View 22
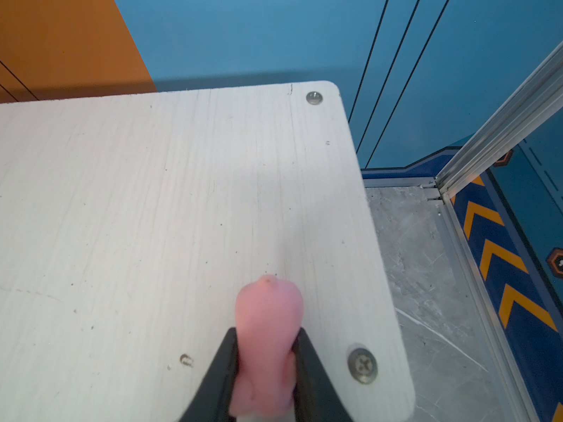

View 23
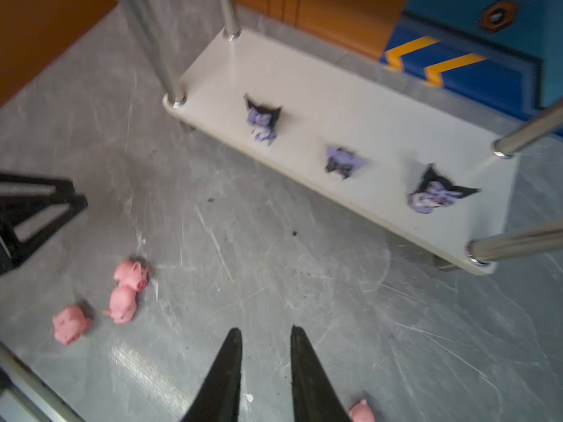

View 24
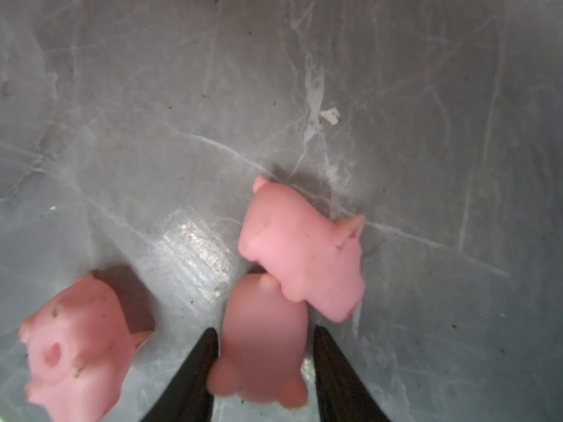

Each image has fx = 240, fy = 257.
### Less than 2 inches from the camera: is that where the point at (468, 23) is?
No.

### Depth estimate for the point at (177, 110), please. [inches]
3.8

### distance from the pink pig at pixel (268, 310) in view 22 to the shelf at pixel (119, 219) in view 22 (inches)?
4.2

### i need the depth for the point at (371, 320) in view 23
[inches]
13.3

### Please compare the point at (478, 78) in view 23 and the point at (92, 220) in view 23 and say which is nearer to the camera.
point at (92, 220) in view 23

